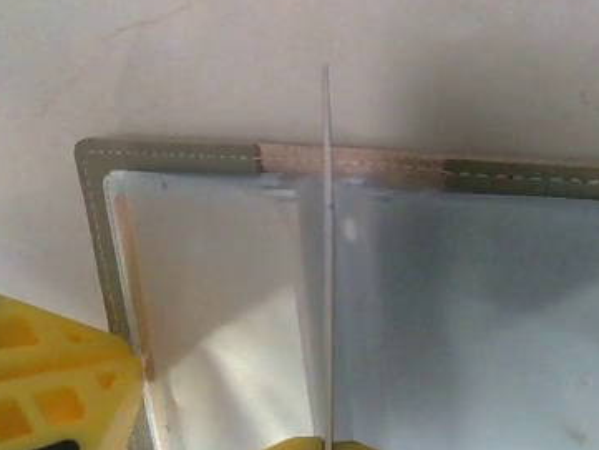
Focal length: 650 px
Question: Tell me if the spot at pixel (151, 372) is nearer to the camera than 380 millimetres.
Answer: Yes

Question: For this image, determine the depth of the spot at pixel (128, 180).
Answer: Approx. 171 millimetres

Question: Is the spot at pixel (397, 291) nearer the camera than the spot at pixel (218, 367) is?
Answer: Yes

